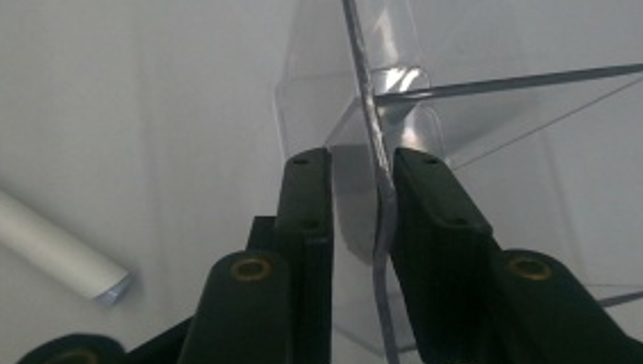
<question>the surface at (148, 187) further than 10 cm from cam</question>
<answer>yes</answer>
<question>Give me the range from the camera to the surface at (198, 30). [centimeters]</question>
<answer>approx. 18.1 cm</answer>
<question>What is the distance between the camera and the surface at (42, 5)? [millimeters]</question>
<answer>approx. 170 mm</answer>
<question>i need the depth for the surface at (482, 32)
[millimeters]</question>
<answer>approx. 206 mm</answer>
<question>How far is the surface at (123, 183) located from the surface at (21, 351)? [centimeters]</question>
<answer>approx. 5.9 cm</answer>
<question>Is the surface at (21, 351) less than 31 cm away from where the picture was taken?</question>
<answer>yes</answer>
